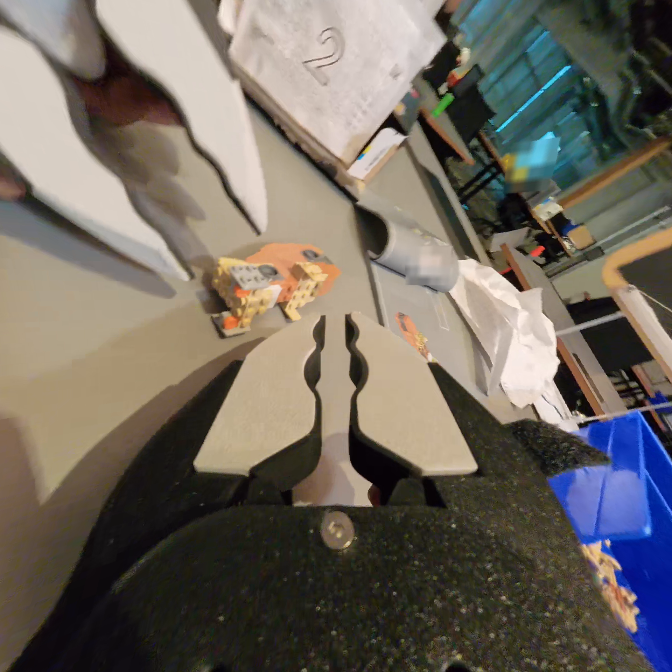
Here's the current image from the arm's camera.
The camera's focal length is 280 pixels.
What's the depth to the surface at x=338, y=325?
The surface at x=338, y=325 sits about 22.4 cm away.

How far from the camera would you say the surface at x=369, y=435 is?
Close to 7.1 cm.

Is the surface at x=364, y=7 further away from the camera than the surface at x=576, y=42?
no

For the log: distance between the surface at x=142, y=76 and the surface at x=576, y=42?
Somewhere around 777.5 cm.

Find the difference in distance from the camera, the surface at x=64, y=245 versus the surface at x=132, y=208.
The surface at x=64, y=245 is 2.2 cm farther back.

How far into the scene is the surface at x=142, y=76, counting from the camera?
It's roughly 10.1 cm from the lens.

